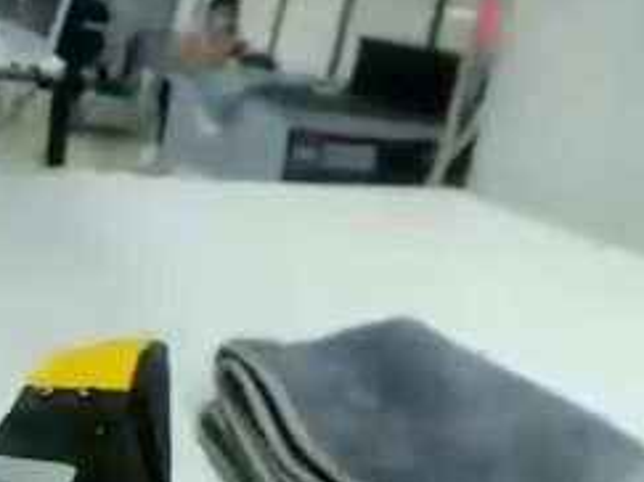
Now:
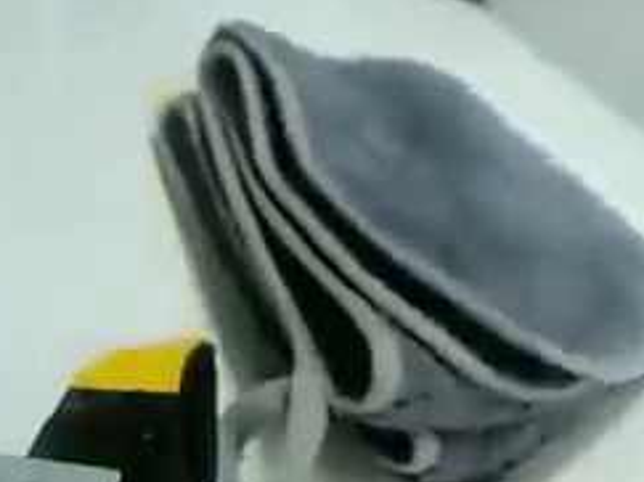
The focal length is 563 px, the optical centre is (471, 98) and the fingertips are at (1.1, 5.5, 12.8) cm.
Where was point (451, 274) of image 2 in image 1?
out of view
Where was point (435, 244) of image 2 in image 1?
out of view
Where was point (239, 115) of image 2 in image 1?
[251, 414]
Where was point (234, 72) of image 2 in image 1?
[239, 382]
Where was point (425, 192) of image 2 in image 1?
[398, 442]
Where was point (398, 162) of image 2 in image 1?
[377, 415]
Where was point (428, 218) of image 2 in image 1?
[400, 466]
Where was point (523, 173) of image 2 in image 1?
[481, 392]
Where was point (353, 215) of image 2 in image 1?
[344, 480]
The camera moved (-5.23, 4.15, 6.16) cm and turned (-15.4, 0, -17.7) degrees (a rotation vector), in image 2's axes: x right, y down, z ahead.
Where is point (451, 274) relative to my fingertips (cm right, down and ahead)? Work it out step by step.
Match in image 1: out of view, so can't triangulate
Estimated depth ≈ 13.6 cm
Right of the camera = (x - centre x) · depth / focal length = (451 - 471) · 13.6 / 563 = -0.5 cm
Down from the camera = (y - centre y) · depth / focal length = (274 - 98) · 13.6 / 563 = 4.3 cm
Offset = (right, down, depth) - fingertips = (-0.5, 4.3, 13.6) - (1.1, 5.5, 12.8) = (-1.6, -1.2, 0.8) cm
Between the fingers? maybe
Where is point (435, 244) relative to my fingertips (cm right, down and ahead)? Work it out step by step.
Match in image 1: out of view, so can't triangulate
Estimated depth ≈ 14.6 cm
Right of the camera = (x - centre x) · depth / focal length = (435 - 471) · 14.6 / 563 = -0.9 cm
Down from the camera = (y - centre y) · depth / focal length = (244 - 98) · 14.6 / 563 = 3.8 cm
Offset = (right, down, depth) - fingertips = (-0.9, 3.8, 14.6) - (1.1, 5.5, 12.8) = (-2.0, -1.7, 1.8) cm
Between the fingers? no
